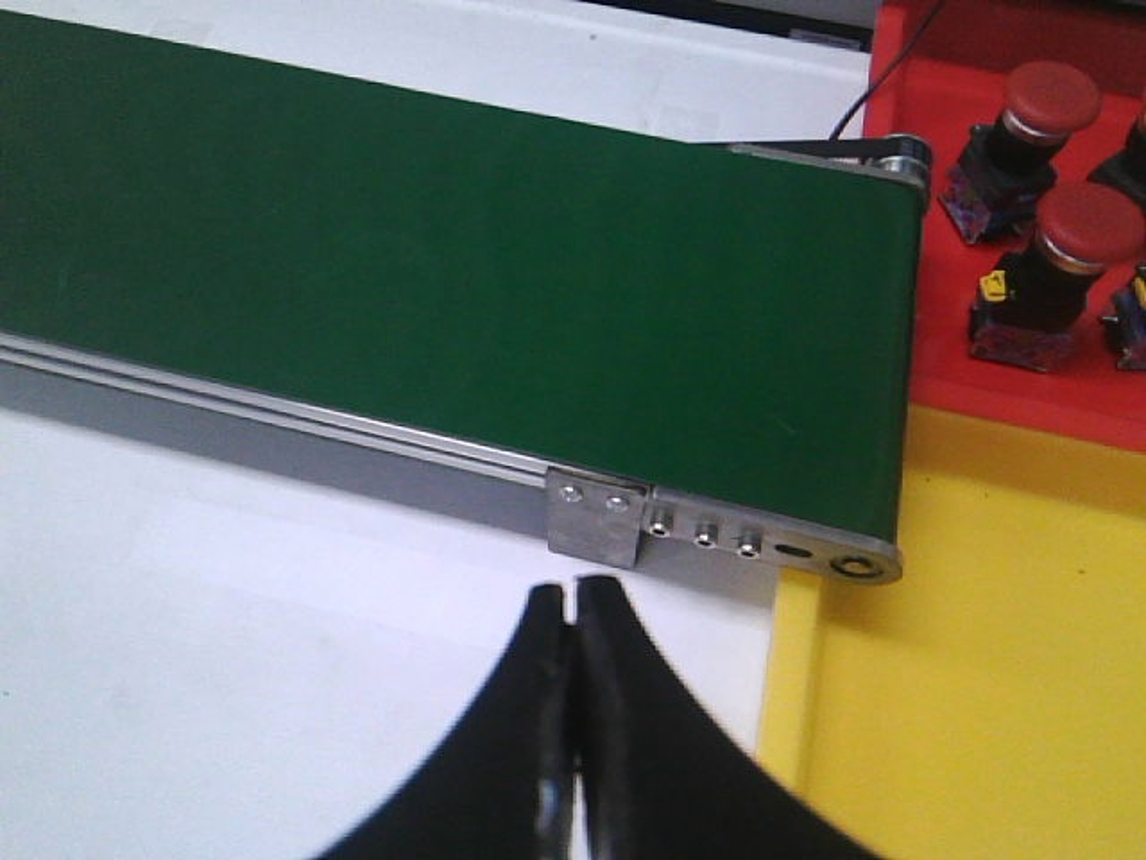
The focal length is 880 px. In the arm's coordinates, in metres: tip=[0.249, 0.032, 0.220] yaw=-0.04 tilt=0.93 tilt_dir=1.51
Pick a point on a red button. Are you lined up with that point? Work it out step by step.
Red button: at (1051, 97)
Going straight down, the gripper lands at: (574, 847)
Offset right in the image ~ 0.194 m
Offset up in the image ~ 0.261 m
Image right, in the arm's axes = (cos(yaw), sin(yaw)) = (cos(-0.04), sin(-0.04)) = (0.999, -0.040)
Image up, in the arm's axes = (-sin(yaw), cos(yaw)) = (0.040, 0.999)
Move = offset right * image right + offset up * image up = 0.194 * (0.999, -0.040) + 0.261 * (0.040, 0.999) = (0.204, 0.253) m
Target = tip + move = (0.249, 0.032) + (0.204, 0.253) = (0.453, 0.285) m
Length of the move = sqrt(0.204**2 + 0.253**2) = 0.325 m
Lined up (within 0.02 m)? 0.325 >= 0.02, so no
